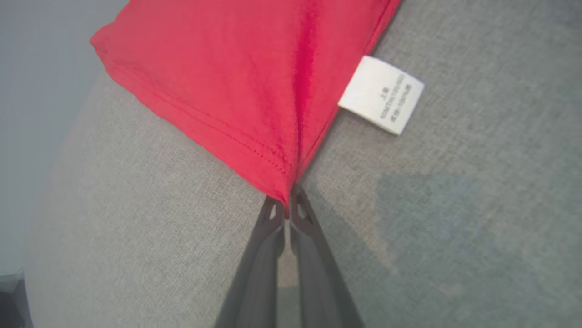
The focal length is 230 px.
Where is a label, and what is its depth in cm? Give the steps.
Location: (380, 94)
Edge pixels: (352, 78), (413, 110)
Apparent size = √((413 - 352)² + (110 - 78)²) = 69 px
True size ≈ 3.0 cm
Depth = focal length · true size / apparent size = 230 · 3.0 / 69 = 10.0 cm
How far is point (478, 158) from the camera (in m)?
0.10
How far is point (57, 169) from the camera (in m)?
0.25
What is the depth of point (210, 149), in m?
0.13
